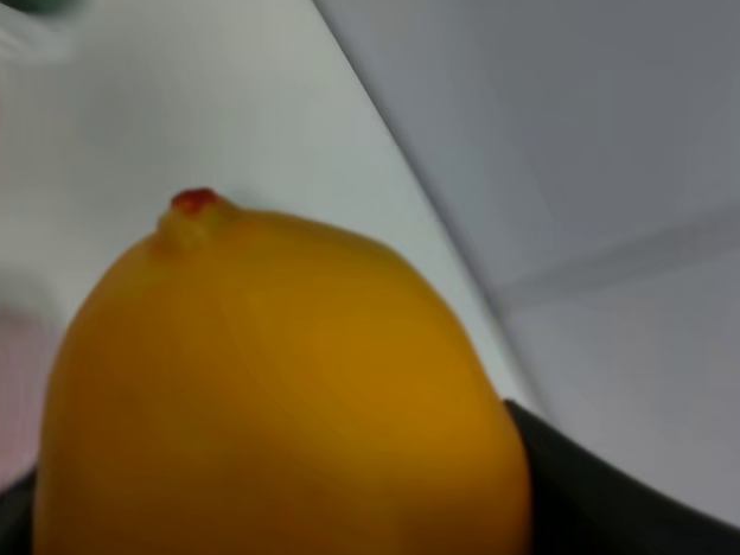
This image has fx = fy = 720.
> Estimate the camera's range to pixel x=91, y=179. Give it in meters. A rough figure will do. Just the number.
0.41
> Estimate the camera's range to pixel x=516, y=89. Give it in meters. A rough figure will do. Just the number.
0.51
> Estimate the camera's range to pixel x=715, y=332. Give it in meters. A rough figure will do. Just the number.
0.47
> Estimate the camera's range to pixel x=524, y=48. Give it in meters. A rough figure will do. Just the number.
0.48
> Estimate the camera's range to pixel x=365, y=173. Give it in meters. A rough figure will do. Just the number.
0.47
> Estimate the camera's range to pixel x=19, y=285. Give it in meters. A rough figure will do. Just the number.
0.37
